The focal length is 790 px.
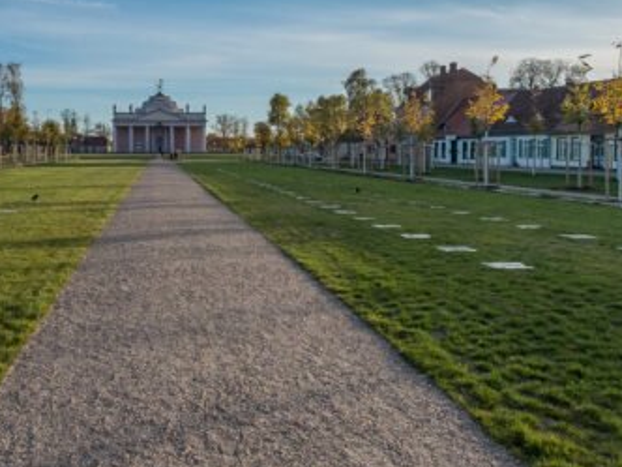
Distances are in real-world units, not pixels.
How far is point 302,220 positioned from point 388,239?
13.8 feet

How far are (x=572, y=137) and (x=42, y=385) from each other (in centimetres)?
5280

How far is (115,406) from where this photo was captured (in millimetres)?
5484

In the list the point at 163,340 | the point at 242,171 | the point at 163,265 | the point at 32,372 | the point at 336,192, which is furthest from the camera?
the point at 242,171

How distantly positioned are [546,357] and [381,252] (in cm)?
683

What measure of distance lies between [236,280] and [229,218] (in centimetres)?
943

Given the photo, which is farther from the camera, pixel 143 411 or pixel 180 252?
pixel 180 252

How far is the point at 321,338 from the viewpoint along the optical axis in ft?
25.6

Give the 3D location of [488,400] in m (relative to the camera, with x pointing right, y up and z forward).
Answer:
(1.19, -1.15, 6.04)

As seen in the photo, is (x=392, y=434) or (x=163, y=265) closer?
(x=392, y=434)

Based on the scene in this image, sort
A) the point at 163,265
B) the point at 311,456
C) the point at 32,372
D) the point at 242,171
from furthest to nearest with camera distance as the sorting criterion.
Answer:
the point at 242,171 > the point at 163,265 > the point at 32,372 > the point at 311,456

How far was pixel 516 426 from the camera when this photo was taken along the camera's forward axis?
5477 millimetres

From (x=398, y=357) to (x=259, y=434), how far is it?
237 centimetres

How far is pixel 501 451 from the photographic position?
514 centimetres

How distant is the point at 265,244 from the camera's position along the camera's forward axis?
15.0m

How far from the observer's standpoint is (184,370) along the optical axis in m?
6.46

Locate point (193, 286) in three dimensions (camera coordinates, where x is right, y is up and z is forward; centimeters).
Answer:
(-154, -69, 1037)

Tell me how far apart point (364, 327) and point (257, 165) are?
69095 mm

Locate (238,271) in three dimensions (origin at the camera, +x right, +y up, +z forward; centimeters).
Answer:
(-108, -54, 1174)

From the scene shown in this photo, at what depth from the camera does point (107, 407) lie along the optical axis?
17.8 ft

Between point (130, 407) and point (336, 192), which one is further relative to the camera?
point (336, 192)

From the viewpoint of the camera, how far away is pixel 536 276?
38.8ft

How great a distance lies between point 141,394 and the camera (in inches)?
227
